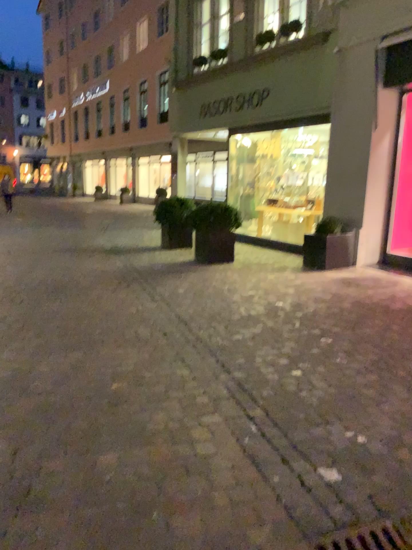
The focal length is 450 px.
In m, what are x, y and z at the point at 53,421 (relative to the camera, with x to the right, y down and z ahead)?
(-0.79, 0.80, 2.38)

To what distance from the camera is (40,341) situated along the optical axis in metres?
3.56

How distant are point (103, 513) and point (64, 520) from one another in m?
0.14

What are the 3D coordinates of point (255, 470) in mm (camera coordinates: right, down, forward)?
(229, 920, 2074)

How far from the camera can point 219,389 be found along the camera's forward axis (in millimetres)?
2895

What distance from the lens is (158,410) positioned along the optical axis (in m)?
2.58

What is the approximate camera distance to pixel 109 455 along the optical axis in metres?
2.11

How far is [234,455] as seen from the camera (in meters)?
2.19

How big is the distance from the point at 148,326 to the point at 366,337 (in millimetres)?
1897

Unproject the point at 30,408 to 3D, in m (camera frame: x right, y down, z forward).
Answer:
(-0.97, 0.77, 2.50)

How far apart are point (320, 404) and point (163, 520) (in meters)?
1.30

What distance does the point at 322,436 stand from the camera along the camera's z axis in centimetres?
236

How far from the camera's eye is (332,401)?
8.92 feet

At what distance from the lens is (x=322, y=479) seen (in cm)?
203

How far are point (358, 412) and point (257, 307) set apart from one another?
2.26 metres

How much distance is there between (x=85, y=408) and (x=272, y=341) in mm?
1743

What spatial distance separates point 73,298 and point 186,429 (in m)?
2.88

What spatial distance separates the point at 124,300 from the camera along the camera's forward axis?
489 cm
